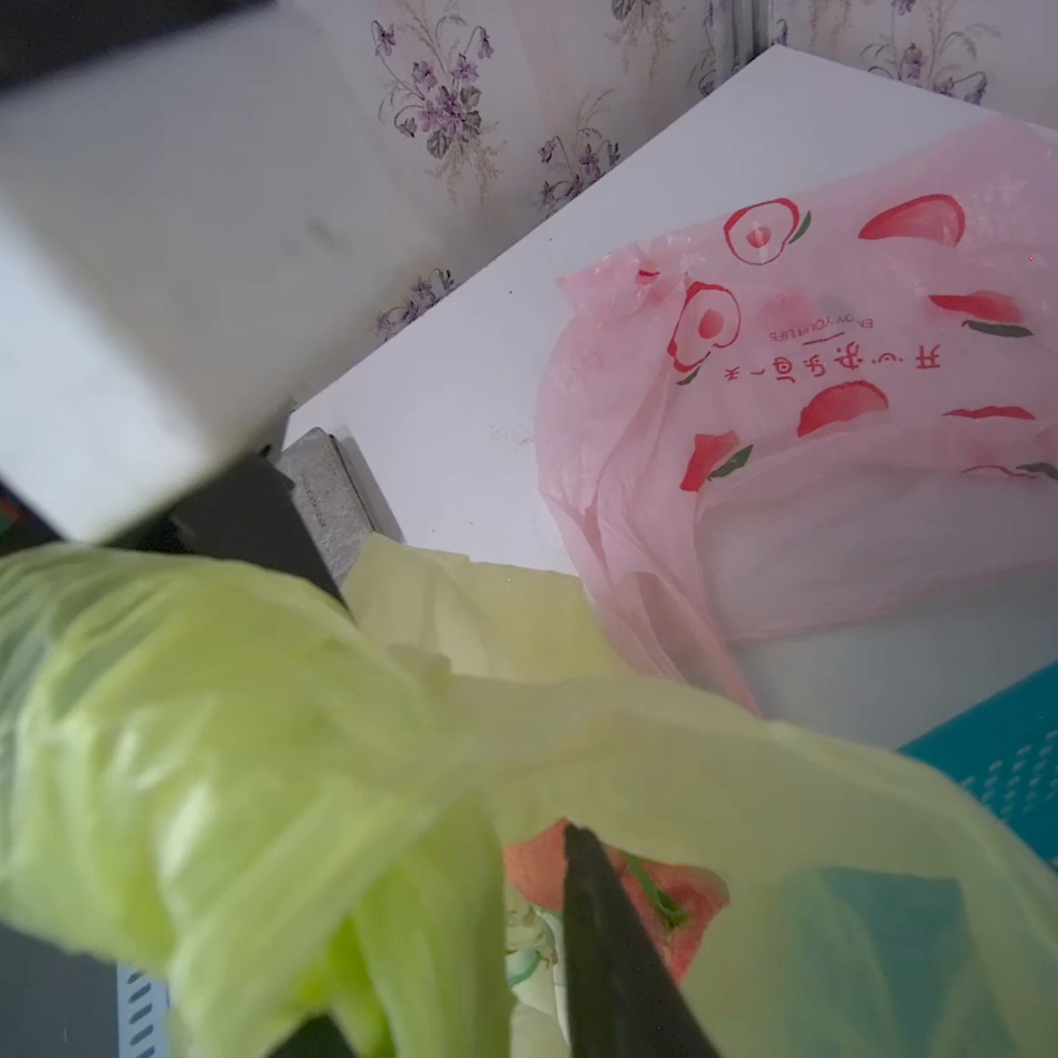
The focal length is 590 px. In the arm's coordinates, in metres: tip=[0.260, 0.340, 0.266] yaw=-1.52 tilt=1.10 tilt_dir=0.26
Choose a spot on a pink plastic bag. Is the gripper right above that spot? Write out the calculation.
Pink plastic bag: at (912, 367)
Going straight down, the gripper lands at: (679, 925)
Gap right in the image ≈ 0.194 m
Gap up in the image ≈ 0.282 m
Image right, in the arm's axes = (cos(yaw), sin(yaw)) = (cos(-1.52), sin(-1.52)) = (0.051, -0.999)
Image up, in the arm's axes = (-sin(yaw), cos(yaw)) = (0.999, 0.051)
Move = gap right × image right + gap up × image up = 0.194 × (0.051, -0.999) + 0.282 × (0.999, 0.051) = (0.292, -0.179) m
Goal = tip + move = (0.260, 0.340) + (0.292, -0.179) = (0.552, 0.161) m
Distance to move = √(0.292² + (-0.179)²) = 0.342 m
Lined up (within 0.02 m)? 0.342 ≥ 0.02, so no
